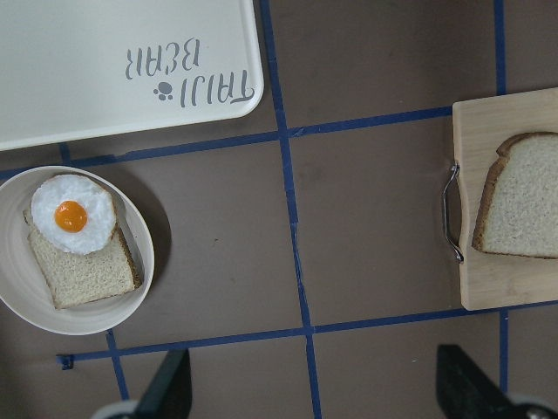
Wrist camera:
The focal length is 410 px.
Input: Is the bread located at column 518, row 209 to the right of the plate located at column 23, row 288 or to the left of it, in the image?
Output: right
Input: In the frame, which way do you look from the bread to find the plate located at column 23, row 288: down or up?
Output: down
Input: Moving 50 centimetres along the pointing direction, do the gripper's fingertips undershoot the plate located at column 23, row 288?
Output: no
